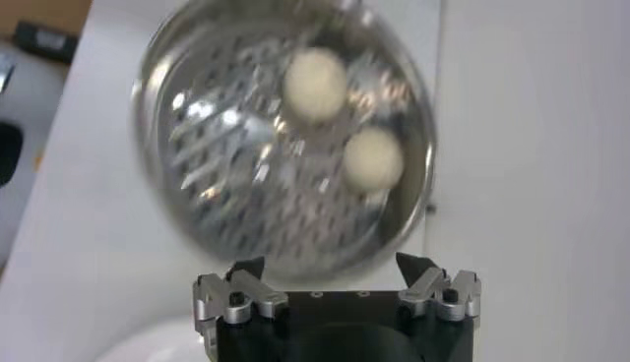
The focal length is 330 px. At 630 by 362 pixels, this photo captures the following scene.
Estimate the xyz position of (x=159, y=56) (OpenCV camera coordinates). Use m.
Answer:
(-0.137, -0.114, 0.280)

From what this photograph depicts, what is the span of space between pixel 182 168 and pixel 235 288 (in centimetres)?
20.1

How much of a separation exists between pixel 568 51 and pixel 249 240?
560 mm

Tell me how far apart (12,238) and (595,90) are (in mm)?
1259

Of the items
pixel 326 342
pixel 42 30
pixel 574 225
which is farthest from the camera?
pixel 42 30

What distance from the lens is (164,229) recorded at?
1.467 ft

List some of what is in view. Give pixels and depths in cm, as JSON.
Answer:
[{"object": "steamer", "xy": [197, 198], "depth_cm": 32.5}]

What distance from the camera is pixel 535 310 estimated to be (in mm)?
527

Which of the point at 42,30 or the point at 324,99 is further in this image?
the point at 42,30

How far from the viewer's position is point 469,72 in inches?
23.58

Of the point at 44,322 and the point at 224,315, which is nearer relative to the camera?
the point at 224,315

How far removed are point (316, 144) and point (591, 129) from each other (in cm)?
45.1

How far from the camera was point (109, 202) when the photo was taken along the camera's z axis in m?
0.429

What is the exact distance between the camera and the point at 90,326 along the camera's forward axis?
0.400 m

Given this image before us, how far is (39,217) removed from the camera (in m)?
0.400

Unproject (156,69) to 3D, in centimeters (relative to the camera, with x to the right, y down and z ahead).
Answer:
(-14.1, -10.3, 28.1)

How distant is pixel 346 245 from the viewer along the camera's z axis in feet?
1.228

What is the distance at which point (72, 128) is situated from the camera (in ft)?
1.405
